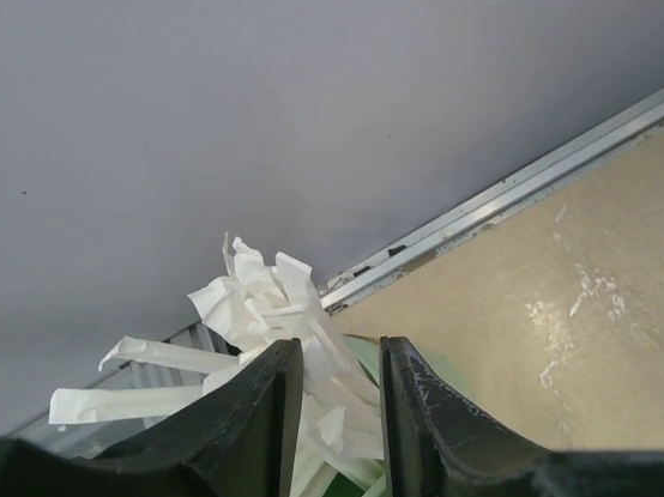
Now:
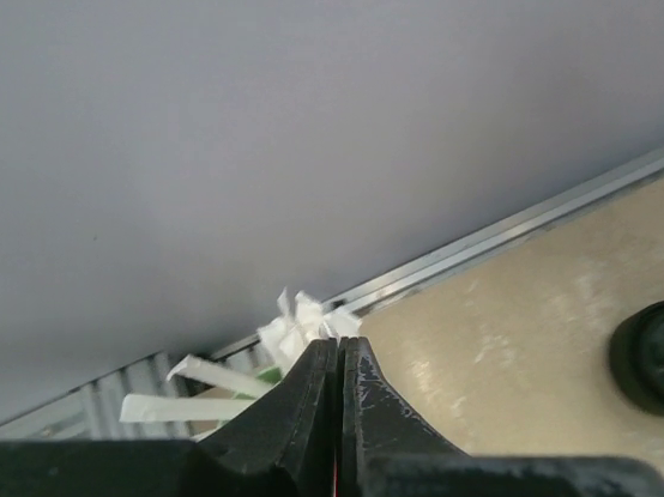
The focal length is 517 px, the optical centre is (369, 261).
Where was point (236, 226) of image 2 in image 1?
[216, 163]
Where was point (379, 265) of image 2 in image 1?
[441, 199]
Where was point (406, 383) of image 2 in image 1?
[480, 348]
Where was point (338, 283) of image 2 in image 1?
[396, 226]
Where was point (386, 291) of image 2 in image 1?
[451, 230]
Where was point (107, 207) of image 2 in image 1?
[16, 151]
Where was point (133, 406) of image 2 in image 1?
[63, 404]
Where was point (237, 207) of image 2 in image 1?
[204, 135]
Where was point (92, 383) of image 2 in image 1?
hidden
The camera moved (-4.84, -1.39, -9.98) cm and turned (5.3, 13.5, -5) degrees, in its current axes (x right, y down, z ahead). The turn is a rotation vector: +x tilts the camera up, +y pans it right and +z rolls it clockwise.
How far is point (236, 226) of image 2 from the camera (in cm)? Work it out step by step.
Match in image 1: (216, 163)
Lens distortion: small
With the camera's turn undone = (216, 163) rotated by (-5.3, -13.5, 5) degrees = (83, 185)
Parallax in x = 83 - 236 = -153 px
Pixels from centre = 83 - 369 = -286 px
Depth = (focal length * move right - pixels from centre * move ahead) / parallax = (517 * (-4.84) - (-286) * (-9.98)) / (-153) = (-2502.28 - 2854.28) / (-153) = -5356.56 / (-153) = 35.0 cm
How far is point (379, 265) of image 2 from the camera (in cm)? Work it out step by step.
Match in image 1: (441, 199)
Lens distortion: small
With the camera's turn undone = (441, 199) rotated by (-5.3, -13.5, 5) degrees = (322, 249)
Parallax in x = 322 - 379 = -57 px
Pixels from centre = 322 - 369 = -47 px
Depth = (focal length * move right - pixels from centre * move ahead) / parallax = (517 * (-4.84) - (-47) * (-9.98)) / (-57) = (-2502.28 - 469.06) / (-57) = -2971.34 / (-57) = 52.1 cm
